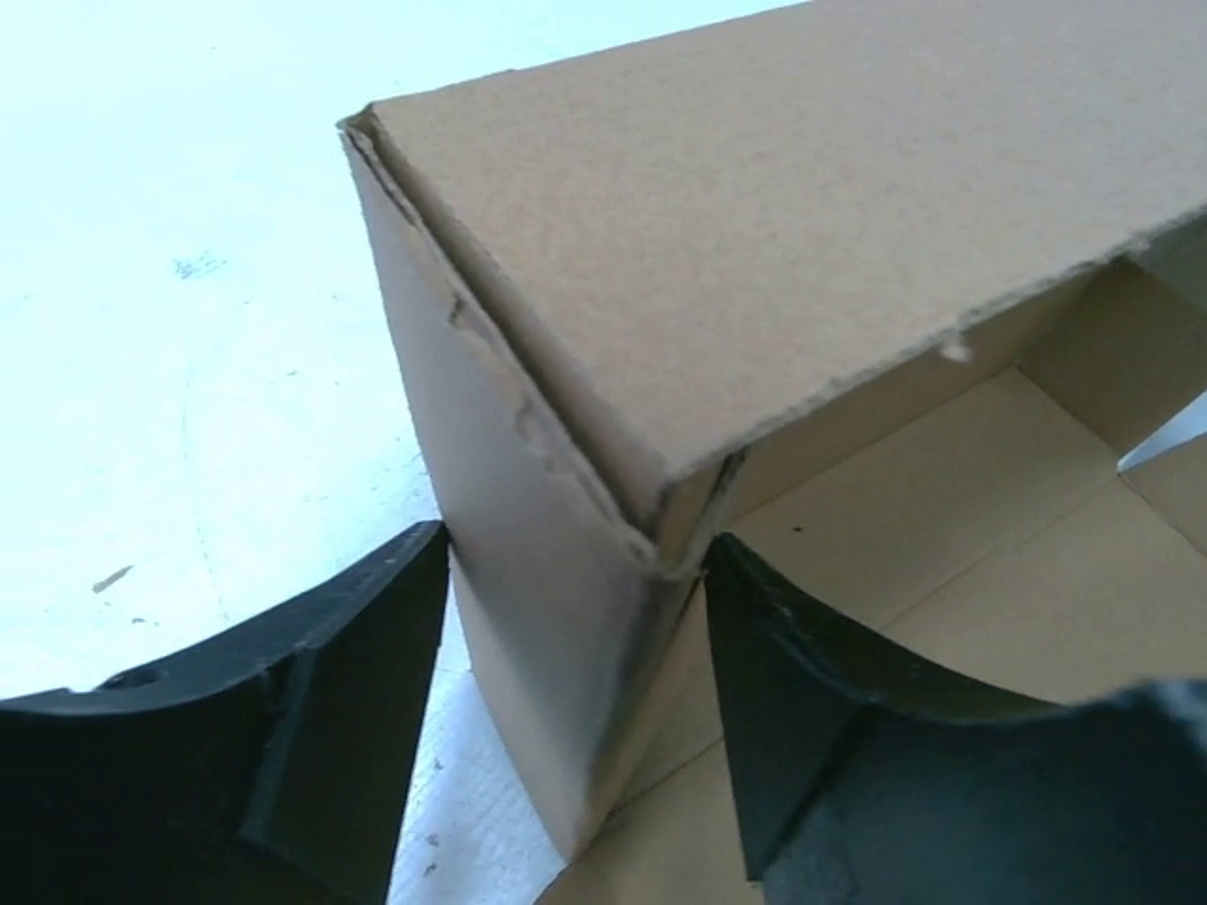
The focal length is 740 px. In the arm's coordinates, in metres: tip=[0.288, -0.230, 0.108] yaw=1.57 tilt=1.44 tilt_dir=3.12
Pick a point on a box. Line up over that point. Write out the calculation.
Box: pixel (668, 259)
Going straight down, the gripper lands at: (574, 546)
Error right in the image: about 0.003 m
Error up in the image: about -0.004 m
Image right, in the arm's axes = (cos(yaw), sin(yaw)) = (cos(1.57), sin(1.57)) = (0.001, 1.000)
Image up, in the arm's axes = (-sin(yaw), cos(yaw)) = (-1.000, 0.001)
Move = error right * image right + error up * image up = 0.003 * (0.001, 1.000) + (-0.004) * (-1.000, 0.001) = (0.004, 0.003) m
New position = tip + move = (0.288, -0.230) + (0.004, 0.003) = (0.292, -0.227) m
Length of the move = sqrt(0.004^2 + 0.003^2) = 0.005 m
Already lined up (within 0.02 m)? 0.005 < 0.02, so yes
